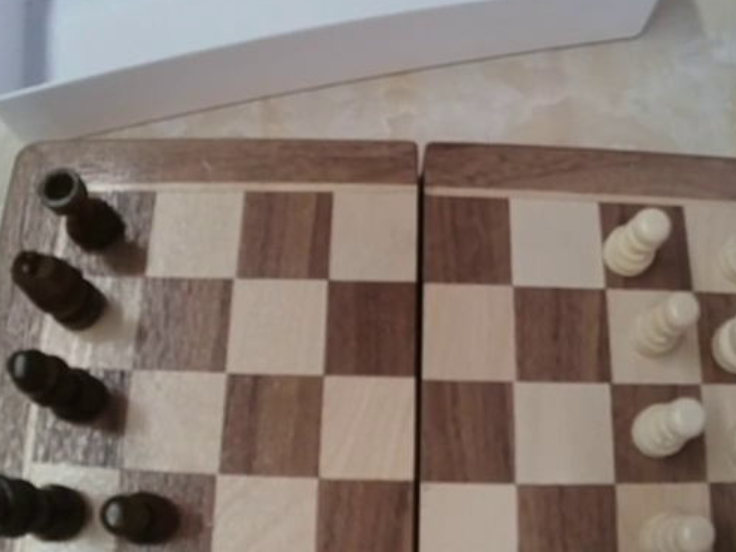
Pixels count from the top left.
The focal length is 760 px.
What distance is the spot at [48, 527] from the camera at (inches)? 7.8 inches.
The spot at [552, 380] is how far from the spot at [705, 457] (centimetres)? 5.3 centimetres.
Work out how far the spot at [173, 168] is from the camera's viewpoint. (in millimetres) 253 millimetres.
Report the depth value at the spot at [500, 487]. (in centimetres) 21.3 centimetres.
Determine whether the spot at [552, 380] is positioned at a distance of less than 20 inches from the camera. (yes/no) Yes.
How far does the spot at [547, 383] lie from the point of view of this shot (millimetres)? 224 millimetres.
